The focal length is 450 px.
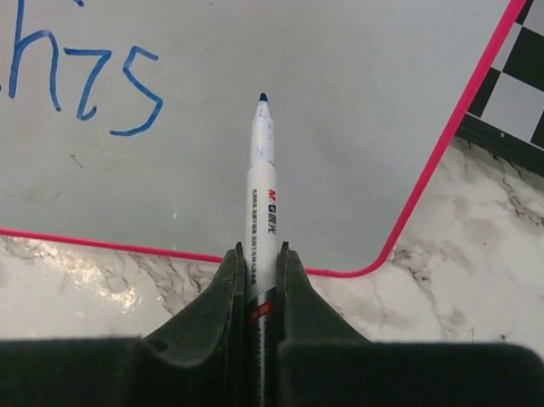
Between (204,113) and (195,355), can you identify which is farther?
(204,113)

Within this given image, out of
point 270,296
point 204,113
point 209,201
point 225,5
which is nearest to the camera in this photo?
point 270,296

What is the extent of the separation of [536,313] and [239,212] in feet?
0.70

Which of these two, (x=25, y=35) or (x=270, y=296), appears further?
(x=25, y=35)

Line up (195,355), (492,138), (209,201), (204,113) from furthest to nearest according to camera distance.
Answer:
(492,138)
(209,201)
(204,113)
(195,355)

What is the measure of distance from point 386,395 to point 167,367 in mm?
20

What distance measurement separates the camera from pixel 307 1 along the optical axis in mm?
185

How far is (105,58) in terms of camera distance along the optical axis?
20.0 cm

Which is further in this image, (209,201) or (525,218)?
(525,218)

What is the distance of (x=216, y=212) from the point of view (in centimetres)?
25.8

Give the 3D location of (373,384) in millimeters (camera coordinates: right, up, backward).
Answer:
(7, -13, -30)

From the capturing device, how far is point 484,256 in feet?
0.98

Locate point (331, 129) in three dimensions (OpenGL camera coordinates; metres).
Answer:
(0.029, 0.037, -0.221)

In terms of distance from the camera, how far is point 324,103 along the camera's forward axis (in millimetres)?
213

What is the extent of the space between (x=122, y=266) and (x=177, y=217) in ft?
0.23

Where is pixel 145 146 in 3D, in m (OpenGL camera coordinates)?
(-0.065, 0.029, -0.230)

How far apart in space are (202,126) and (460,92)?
124 mm

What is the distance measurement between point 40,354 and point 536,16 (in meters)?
0.35

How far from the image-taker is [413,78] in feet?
0.66

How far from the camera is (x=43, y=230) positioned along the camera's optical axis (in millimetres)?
261

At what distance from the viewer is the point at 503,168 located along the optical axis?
0.30 meters

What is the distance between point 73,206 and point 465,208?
0.814 ft

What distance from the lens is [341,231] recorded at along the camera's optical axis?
0.26 m
